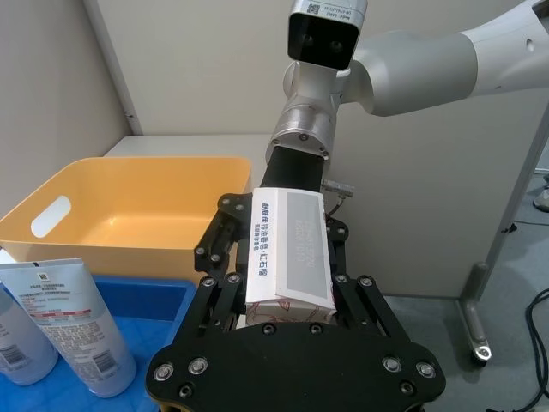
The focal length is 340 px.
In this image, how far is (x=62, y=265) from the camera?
10.20 inches

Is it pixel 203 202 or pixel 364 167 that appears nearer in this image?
pixel 203 202

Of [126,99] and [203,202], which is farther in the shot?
[126,99]

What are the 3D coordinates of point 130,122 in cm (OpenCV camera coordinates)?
(-36.7, -21.7, 86.1)

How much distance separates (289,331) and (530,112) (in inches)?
35.55

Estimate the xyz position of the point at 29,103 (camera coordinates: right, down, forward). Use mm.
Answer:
(-425, -180, 581)

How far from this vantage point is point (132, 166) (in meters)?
0.494

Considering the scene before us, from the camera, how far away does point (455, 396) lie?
99.2cm

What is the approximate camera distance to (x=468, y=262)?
3.459 ft

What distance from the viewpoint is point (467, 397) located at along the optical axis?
98.6 cm

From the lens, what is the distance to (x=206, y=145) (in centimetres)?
81.4

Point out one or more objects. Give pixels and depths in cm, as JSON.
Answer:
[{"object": "box", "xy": [287, 257], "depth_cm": 14.4}]

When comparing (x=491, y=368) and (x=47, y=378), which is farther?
(x=491, y=368)

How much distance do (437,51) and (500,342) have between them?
3.846ft

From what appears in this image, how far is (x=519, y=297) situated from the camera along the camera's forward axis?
1.270 m

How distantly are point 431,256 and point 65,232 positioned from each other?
983 millimetres

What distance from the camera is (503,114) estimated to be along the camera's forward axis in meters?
0.767

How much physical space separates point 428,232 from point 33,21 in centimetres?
104.6
